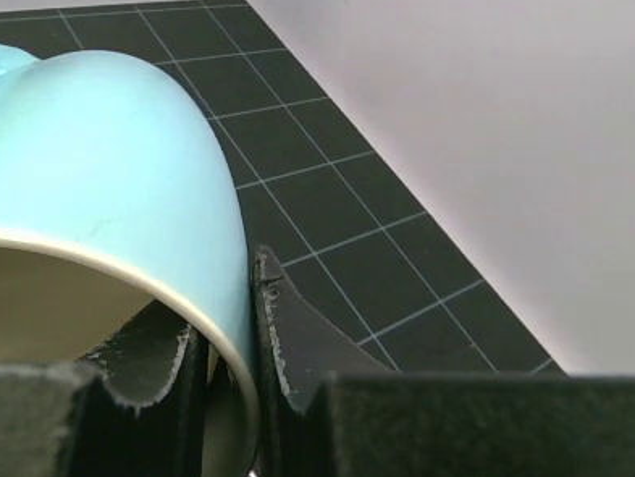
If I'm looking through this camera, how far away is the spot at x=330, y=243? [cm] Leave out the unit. 69
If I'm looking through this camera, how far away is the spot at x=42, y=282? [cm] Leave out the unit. 14
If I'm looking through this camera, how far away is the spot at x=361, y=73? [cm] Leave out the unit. 83
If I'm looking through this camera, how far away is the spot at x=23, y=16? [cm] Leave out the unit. 71
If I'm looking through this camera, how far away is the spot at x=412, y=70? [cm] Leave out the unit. 77
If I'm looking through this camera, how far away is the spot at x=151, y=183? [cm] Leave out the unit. 11
